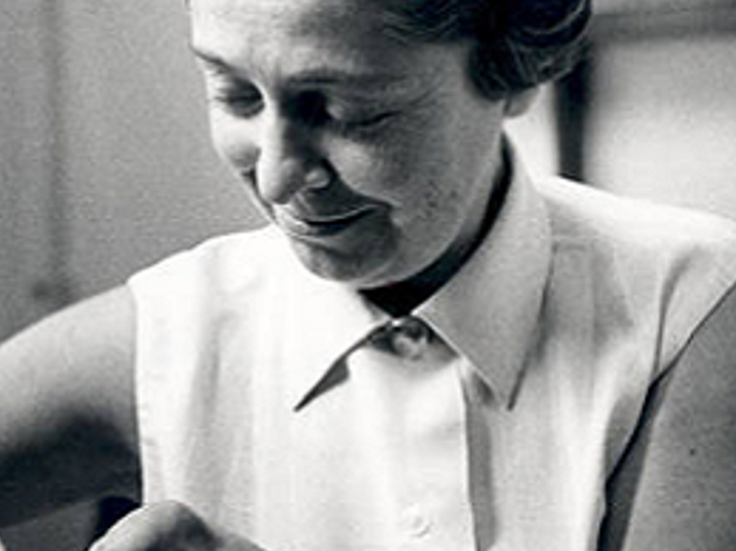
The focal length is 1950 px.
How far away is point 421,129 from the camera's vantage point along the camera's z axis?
0.87 metres

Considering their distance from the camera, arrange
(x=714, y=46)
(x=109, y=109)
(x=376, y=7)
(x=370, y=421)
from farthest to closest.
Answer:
(x=714, y=46) → (x=109, y=109) → (x=370, y=421) → (x=376, y=7)

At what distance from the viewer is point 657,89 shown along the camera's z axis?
1777 millimetres

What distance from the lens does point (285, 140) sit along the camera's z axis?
84 cm

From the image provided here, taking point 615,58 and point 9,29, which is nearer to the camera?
point 9,29

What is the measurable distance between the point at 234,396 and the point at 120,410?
2.5 inches

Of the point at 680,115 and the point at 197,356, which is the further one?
the point at 680,115

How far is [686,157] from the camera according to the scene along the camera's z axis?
1.76 metres

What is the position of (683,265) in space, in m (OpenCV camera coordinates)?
(0.16, -0.01, 0.99)

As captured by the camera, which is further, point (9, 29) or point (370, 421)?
point (9, 29)

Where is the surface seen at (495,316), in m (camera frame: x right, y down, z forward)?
(0.06, 0.02, 0.98)

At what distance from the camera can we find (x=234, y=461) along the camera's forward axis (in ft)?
3.40

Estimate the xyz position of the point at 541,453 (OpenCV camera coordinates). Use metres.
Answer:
(0.09, 0.09, 0.98)

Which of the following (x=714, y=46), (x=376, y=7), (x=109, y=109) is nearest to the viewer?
(x=376, y=7)

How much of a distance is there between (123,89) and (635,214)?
502 mm

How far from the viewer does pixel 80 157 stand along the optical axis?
4.66ft

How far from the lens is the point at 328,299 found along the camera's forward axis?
101cm

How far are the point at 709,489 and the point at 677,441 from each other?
0.03 meters

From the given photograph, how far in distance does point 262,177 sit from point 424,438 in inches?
7.8

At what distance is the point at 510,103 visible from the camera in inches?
36.3

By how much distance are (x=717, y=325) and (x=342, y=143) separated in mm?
234

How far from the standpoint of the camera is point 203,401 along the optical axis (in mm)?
1033
